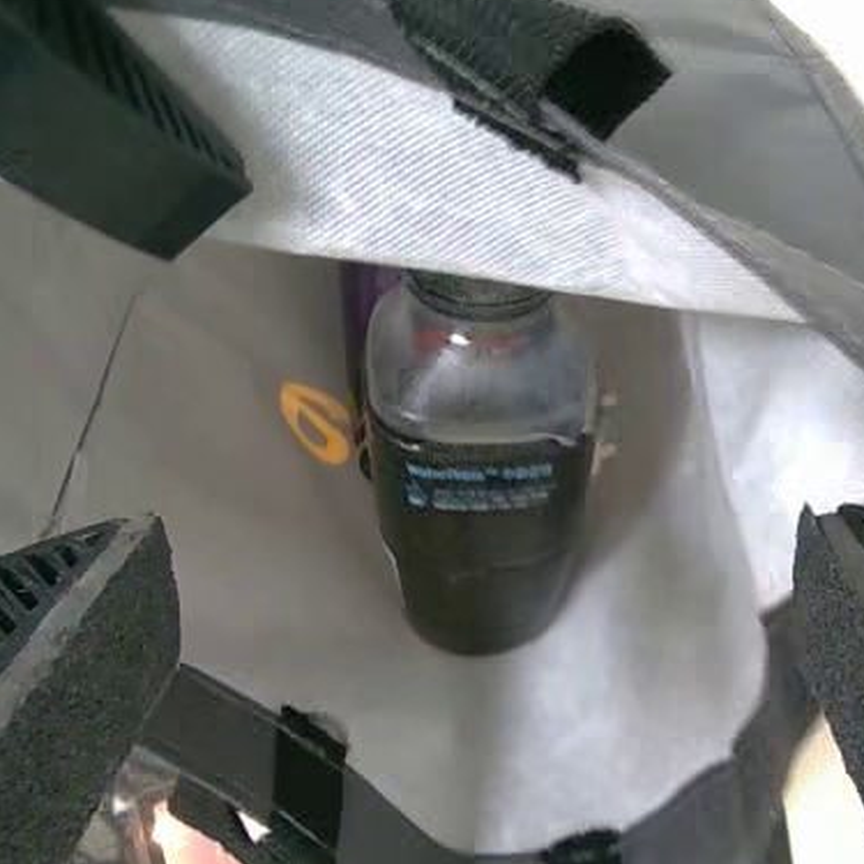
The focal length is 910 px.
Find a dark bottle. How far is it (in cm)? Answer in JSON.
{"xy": [480, 381], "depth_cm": 23.9}
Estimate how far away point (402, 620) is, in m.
0.326
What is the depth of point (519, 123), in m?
0.157
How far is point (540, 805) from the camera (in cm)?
30.2
